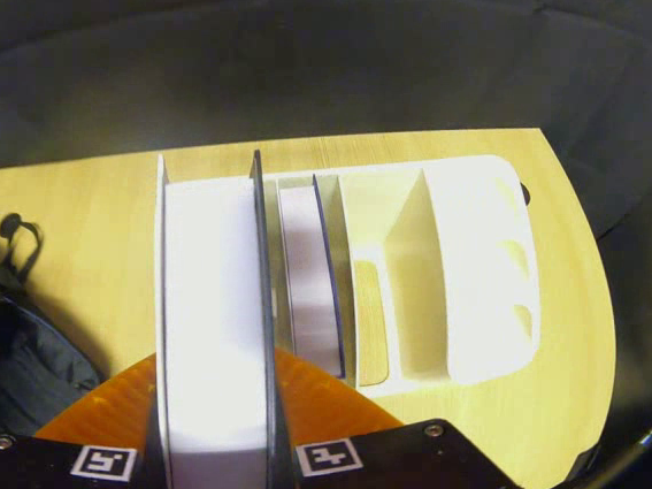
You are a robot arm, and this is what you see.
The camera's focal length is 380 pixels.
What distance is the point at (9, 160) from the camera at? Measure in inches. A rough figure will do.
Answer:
18 in
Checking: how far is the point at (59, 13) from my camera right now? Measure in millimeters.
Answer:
191 mm
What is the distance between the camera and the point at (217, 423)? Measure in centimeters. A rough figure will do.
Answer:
9 cm
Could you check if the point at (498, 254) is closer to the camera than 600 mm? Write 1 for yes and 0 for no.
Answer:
1
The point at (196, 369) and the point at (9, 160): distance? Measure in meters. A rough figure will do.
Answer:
0.65 m
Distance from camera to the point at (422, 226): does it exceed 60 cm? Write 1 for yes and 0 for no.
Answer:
0
